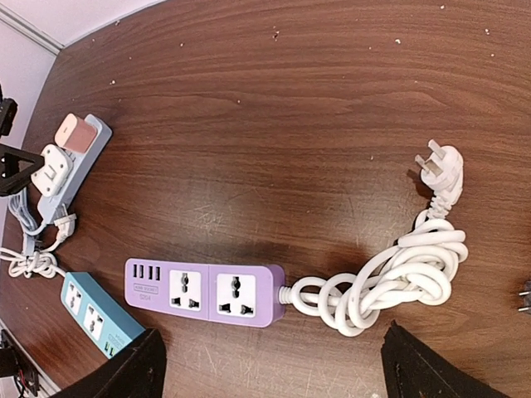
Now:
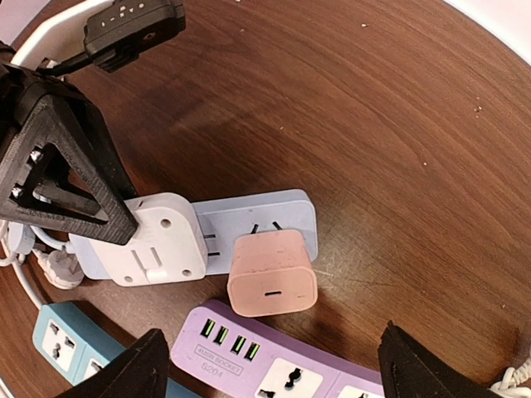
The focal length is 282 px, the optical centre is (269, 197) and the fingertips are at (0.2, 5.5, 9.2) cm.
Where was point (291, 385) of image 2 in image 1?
[185, 288]
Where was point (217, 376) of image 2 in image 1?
[149, 300]
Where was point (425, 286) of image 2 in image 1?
[271, 180]
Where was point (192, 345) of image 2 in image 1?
[131, 285]
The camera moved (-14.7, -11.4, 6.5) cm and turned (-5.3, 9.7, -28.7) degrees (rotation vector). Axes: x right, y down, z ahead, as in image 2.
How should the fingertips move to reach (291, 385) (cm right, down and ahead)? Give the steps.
Match in image 1: (185, 288)
Lens distortion: too large to triangulate
Depth by eye ≈ 14.9 cm
Right of the camera ≈ 1.4 cm
Down from the camera ≈ 11.8 cm
Offset = (right, down, depth) - fingertips = (1.4, 11.8, 14.9) - (0.2, 5.5, 9.2) = (1.2, 6.3, 5.7) cm
Would closing now pinch that exact spot? no
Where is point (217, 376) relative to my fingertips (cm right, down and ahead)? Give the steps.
Match in image 1: (149, 300)
Lens distortion: too large to triangulate
Depth by eye ≈ 15.3 cm
Right of the camera ≈ -3.3 cm
Down from the camera ≈ 11.5 cm
Offset = (right, down, depth) - fingertips = (-3.3, 11.5, 15.3) - (0.2, 5.5, 9.2) = (-3.5, 6.0, 6.1) cm
Would closing now pinch that exact spot? no
